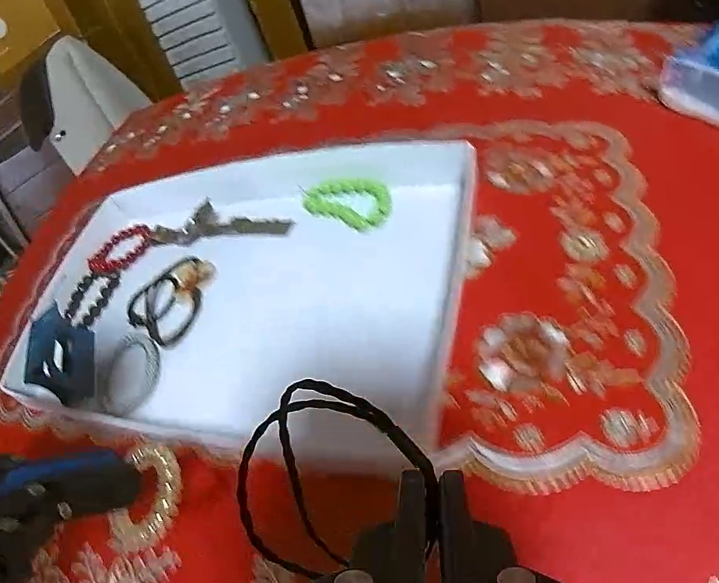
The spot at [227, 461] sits 23.6 cm from the camera.
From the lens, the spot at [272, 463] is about 22.8 cm away.
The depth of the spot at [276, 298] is 29.6 cm.
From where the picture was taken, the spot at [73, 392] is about 28.8 cm away.
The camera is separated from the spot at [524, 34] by 47.1 cm.
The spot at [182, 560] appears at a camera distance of 20.7 cm.
